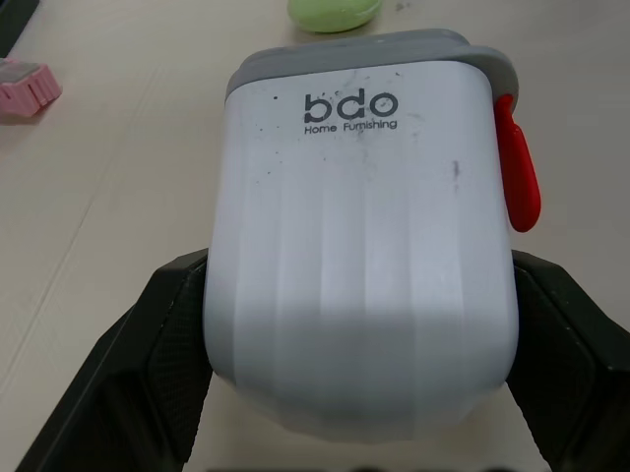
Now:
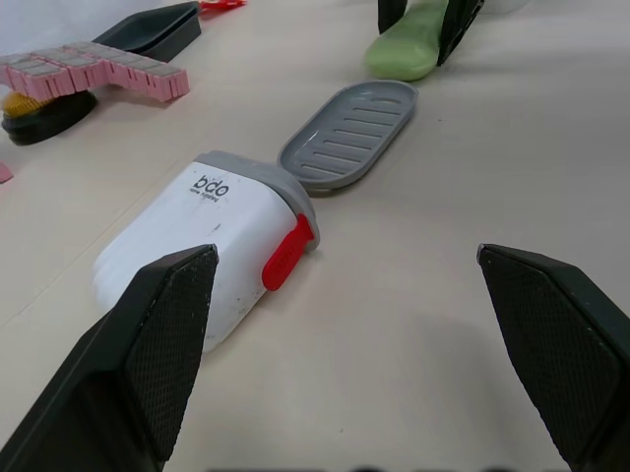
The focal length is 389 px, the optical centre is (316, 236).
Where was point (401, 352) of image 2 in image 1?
hidden
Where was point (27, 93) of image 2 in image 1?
out of view
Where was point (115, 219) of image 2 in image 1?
[41, 302]
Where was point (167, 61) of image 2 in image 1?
[6, 56]
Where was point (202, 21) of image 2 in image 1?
out of view
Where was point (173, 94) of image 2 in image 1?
[41, 102]
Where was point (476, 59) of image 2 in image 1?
out of view
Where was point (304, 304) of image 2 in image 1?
hidden
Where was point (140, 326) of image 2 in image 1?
on the gripper
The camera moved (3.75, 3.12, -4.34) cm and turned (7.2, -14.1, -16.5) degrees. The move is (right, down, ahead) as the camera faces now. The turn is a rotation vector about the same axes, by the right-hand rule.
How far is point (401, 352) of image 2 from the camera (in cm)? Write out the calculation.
Match in image 1: hidden, so can't triangulate
Depth by eye: about 13.0 cm
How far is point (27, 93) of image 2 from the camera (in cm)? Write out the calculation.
Match in image 1: out of view, so can't triangulate
Depth by eye: about 29.7 cm
